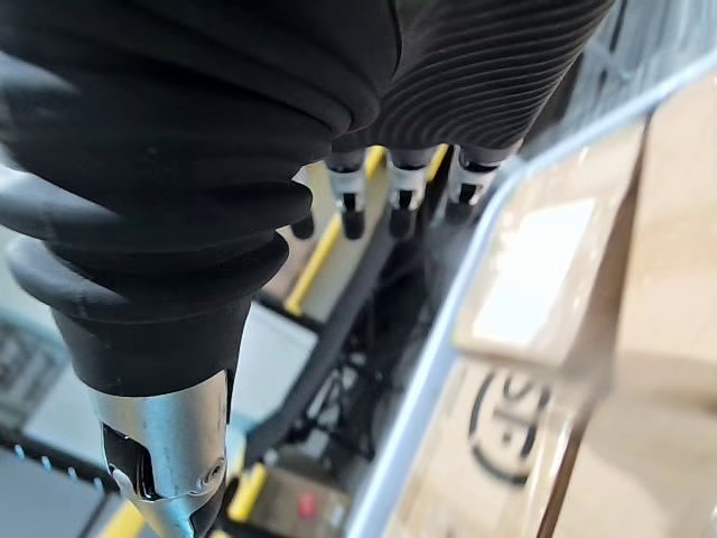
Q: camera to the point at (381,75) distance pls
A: 6 cm
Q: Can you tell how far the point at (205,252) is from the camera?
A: 6 cm
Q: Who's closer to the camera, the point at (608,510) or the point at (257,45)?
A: the point at (257,45)
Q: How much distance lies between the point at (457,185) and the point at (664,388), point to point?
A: 11 cm
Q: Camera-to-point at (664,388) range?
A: 12 cm
